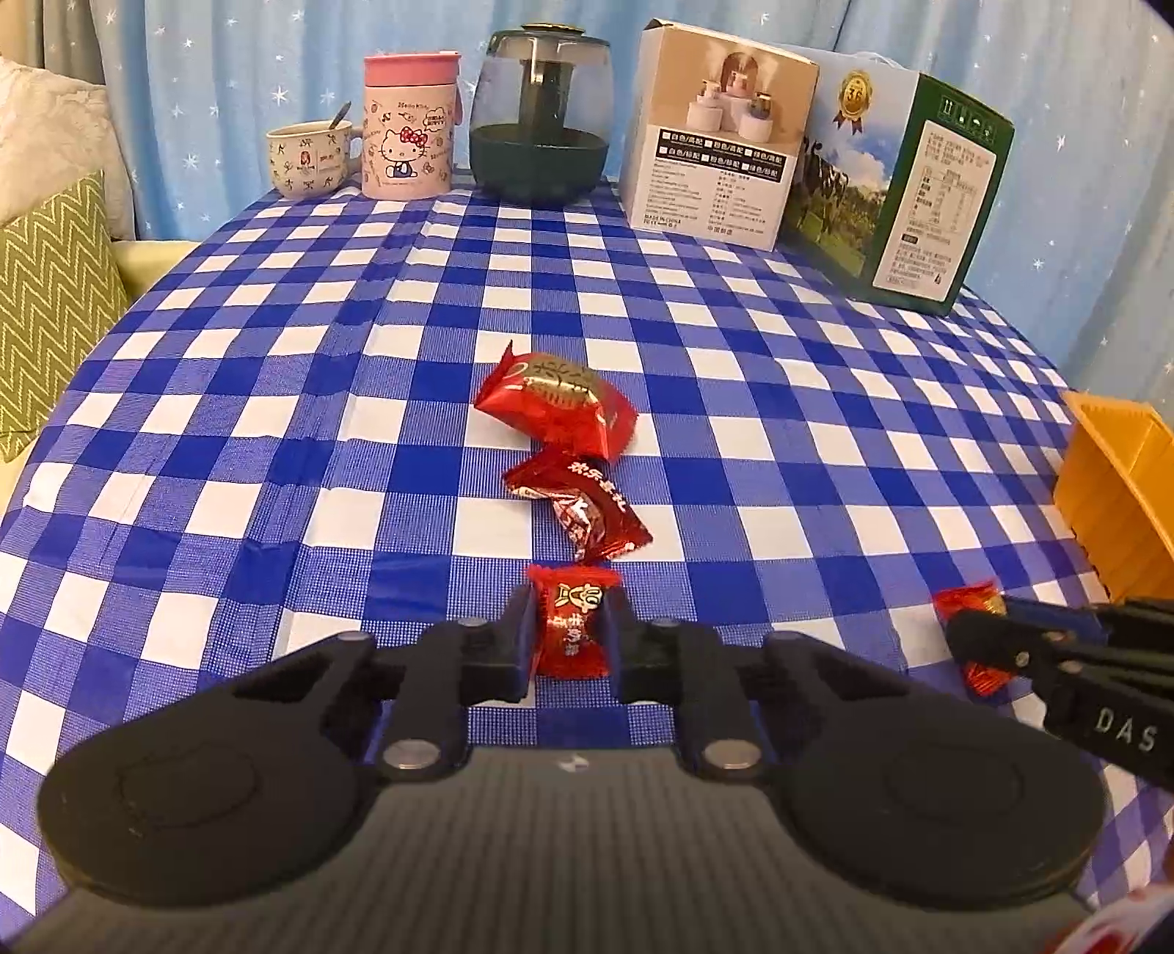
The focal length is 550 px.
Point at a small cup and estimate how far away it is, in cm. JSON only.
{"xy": [312, 160], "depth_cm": 39.9}
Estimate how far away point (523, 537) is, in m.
0.19
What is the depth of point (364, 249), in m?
0.34
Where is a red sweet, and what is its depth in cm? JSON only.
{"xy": [569, 650], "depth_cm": 14.7}
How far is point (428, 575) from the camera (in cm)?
17.7
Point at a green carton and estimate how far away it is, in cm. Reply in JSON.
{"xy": [902, 160], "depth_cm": 30.2}
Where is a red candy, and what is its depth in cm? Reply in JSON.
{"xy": [544, 395], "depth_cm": 21.0}
